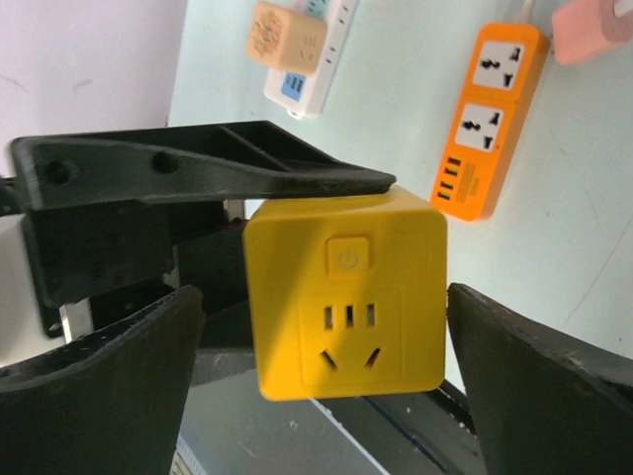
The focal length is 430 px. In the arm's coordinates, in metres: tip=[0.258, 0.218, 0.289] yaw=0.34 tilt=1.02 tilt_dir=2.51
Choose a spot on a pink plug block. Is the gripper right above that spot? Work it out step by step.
Pink plug block: pixel (588, 30)
Where the gripper would land: (550, 235)
Offset right in the image ~ 0.029 m
Offset up in the image ~ 0.145 m
Image right, in the arm's axes = (cos(yaw), sin(yaw)) = (cos(0.34), sin(0.34)) = (0.943, 0.333)
Image up, in the arm's axes = (-sin(yaw), cos(yaw)) = (-0.333, 0.943)
Move = offset right * image right + offset up * image up = 0.029 * (0.943, 0.333) + 0.145 * (-0.333, 0.943) = (-0.021, 0.146) m
New position = tip + move = (0.258, 0.218) + (-0.021, 0.146) = (0.237, 0.364) m
Length of the move = sqrt((-0.021)**2 + 0.146**2) = 0.148 m
Lined up (within 0.02 m)? 0.148 >= 0.02, so no
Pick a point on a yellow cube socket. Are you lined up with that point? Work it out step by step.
Yellow cube socket: pixel (347, 254)
Where the gripper would land: (550, 235)
Offset right in the image ~ 0.025 m (measured in the arm's xy plane; from this camera angle, the point appears left of the landing spot)
Offset up in the image ~ 0.016 m (measured in the arm's xy plane; from this camera angle, the point appears below the landing spot)
Image right, in the arm's axes = (cos(yaw), sin(yaw)) = (cos(0.34), sin(0.34)) = (0.943, 0.333)
Image up, in the arm's axes = (-sin(yaw), cos(yaw)) = (-0.333, 0.943)
Move = offset right * image right + offset up * image up = 0.025 * (0.943, 0.333) + 0.016 * (-0.333, 0.943) = (0.018, 0.023) m
New position = tip + move = (0.258, 0.218) + (0.018, 0.023) = (0.276, 0.241) m
Length of the move = sqrt(0.018**2 + 0.023**2) = 0.029 m
Lined up (within 0.02 m)? 0.029 >= 0.02, so no
